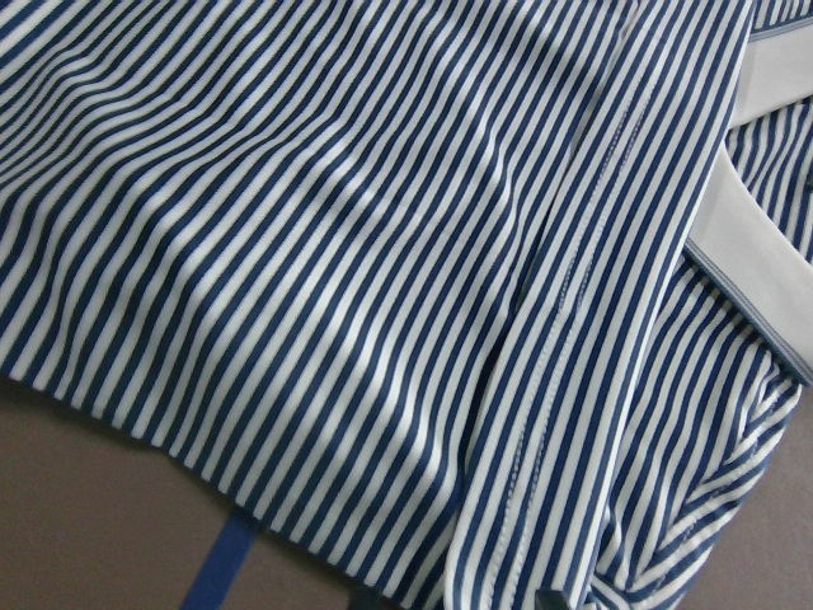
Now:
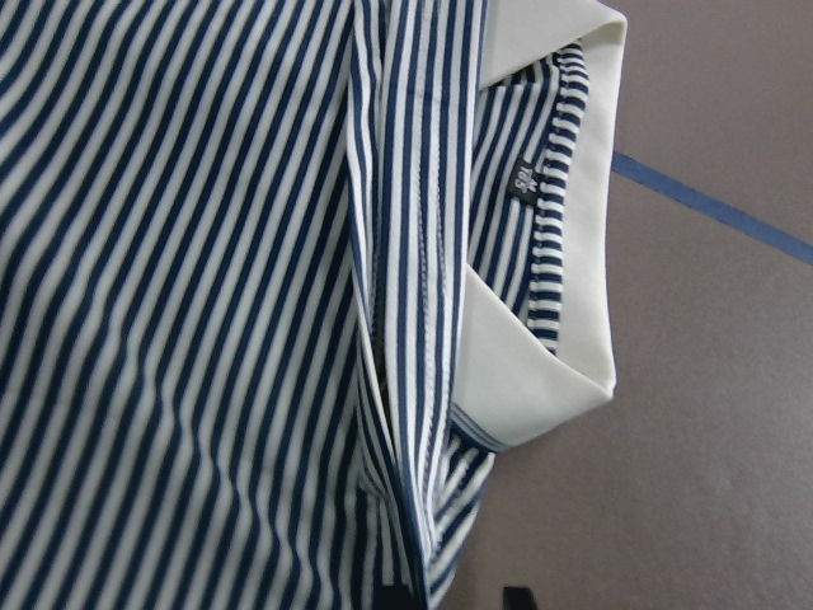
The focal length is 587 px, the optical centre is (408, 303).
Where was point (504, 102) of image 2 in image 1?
[801, 116]
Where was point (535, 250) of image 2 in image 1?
out of view
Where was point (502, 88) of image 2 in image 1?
[799, 106]
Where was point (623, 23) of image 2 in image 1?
out of view
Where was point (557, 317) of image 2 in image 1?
out of view
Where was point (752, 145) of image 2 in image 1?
out of view
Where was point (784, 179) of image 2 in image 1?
out of view
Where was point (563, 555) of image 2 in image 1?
out of view
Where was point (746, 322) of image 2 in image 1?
out of view
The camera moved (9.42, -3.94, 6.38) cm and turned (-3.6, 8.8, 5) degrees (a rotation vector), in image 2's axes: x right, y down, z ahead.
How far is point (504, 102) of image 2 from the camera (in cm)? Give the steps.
Match in image 1: (801, 116)
Lens distortion: small
With the camera's turn undone = (801, 116) rotated by (3.6, -8.8, -5) degrees = (671, 64)
Parallax in x = 671 - 504 = 167 px
Pixels from centre = 671 - 408 = 263 px
Depth = (focal length * move right - pixels from centre * move ahead) / parallax = (587 * 9.42 - 263 * 6.38) / 167 = (5529.54 - 1677.94) / 167 = 3851.6 / 167 = 23.1 cm
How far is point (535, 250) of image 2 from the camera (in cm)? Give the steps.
Match in image 1: out of view, so can't triangulate
Depth by eye ~ 20.4 cm
